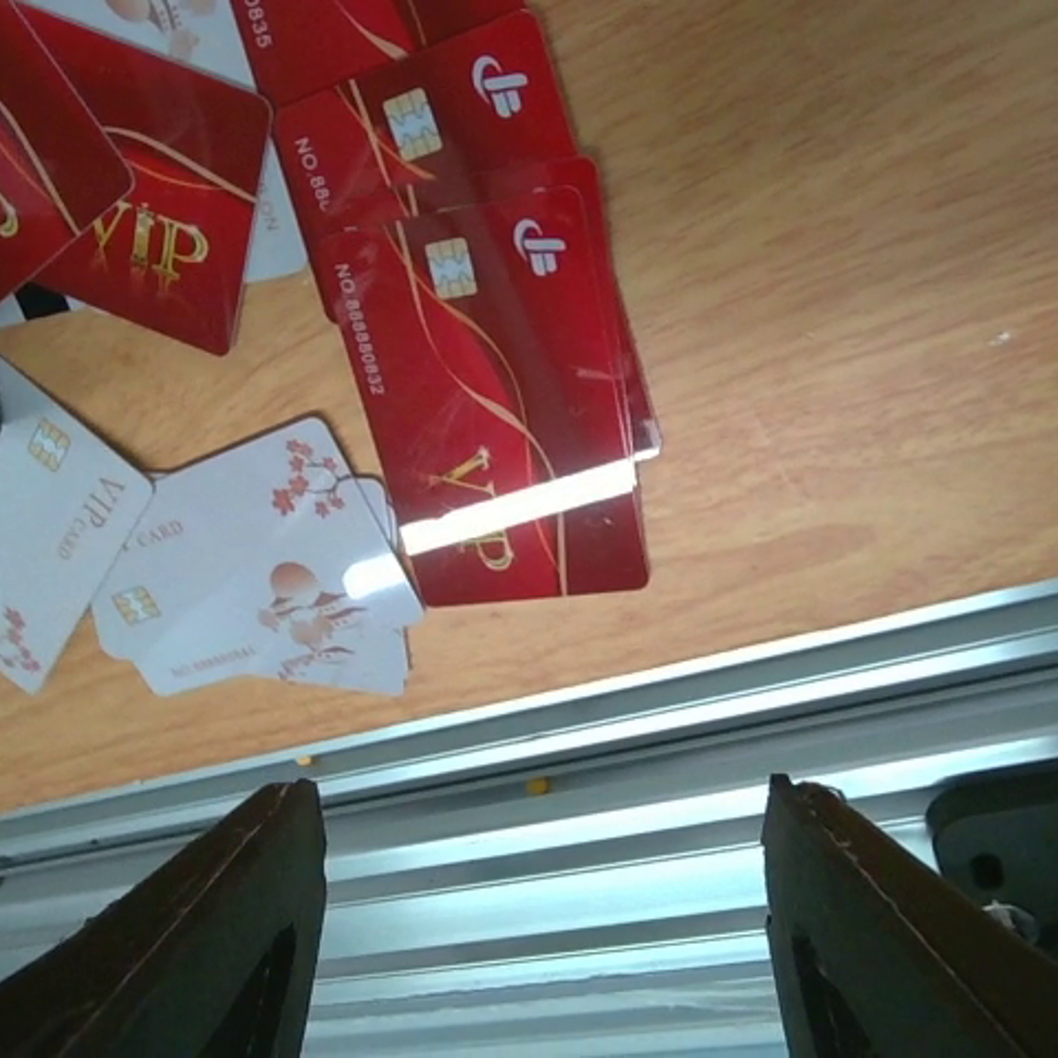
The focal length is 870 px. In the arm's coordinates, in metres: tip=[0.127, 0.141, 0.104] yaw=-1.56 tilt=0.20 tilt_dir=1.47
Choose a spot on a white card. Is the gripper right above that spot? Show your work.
White card: at (18, 556)
Spot straight below the gripper: (640, 492)
Offset right in the image ≈ -0.159 m
Offset up in the image ≈ -0.029 m
Image right, in the arm's axes = (cos(yaw), sin(yaw)) = (cos(-1.56), sin(-1.56)) = (0.011, -1.000)
Image up, in the arm's axes = (-sin(yaw), cos(yaw)) = (1.000, 0.011)
Move = offset right · image right + offset up · image up = -0.159 · (0.011, -1.000) + (-0.029) · (1.000, 0.011) = (-0.031, 0.159) m
Goal = tip + move = (0.127, 0.141) + (-0.031, 0.159) = (0.096, 0.300) m
Distance to move = √((-0.031)² + 0.159²) = 0.162 m
Lined up (within 0.02 m)? 0.162 ≥ 0.02, so no
